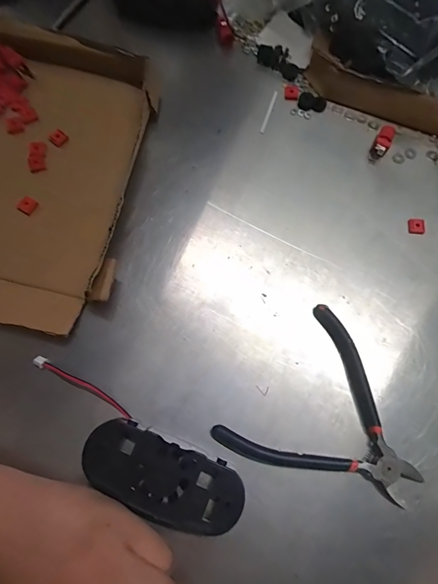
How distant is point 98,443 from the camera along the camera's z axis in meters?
0.26

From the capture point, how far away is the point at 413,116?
35.3 cm

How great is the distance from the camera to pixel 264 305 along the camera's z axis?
11.97 inches

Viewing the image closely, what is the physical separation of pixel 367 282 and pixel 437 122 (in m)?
0.17

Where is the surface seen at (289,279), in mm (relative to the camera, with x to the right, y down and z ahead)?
(60, -10, 311)

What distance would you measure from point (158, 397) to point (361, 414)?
0.16 meters

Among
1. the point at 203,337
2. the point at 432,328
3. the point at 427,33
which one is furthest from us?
the point at 432,328

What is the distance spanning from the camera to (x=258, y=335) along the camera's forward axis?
296 millimetres

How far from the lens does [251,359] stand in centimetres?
29.1

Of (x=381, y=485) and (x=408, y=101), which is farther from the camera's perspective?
(x=408, y=101)

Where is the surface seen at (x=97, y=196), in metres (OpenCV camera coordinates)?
(-0.164, -0.129, 0.494)

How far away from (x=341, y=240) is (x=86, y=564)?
0.960 feet

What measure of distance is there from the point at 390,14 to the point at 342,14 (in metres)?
0.04

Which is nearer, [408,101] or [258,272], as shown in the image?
[258,272]

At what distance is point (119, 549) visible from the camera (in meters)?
0.20

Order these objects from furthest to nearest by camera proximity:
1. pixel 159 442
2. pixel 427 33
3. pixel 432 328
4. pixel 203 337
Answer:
1. pixel 432 328
2. pixel 427 33
3. pixel 203 337
4. pixel 159 442

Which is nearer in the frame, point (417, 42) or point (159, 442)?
point (159, 442)

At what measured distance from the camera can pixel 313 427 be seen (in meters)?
0.28

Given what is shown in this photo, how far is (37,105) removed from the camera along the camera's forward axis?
0.34 metres

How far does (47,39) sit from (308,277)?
1.068ft

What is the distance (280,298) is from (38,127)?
0.904ft

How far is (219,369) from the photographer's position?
288 mm

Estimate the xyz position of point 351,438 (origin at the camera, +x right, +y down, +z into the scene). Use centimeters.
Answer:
(10.1, 11.1, 27.7)
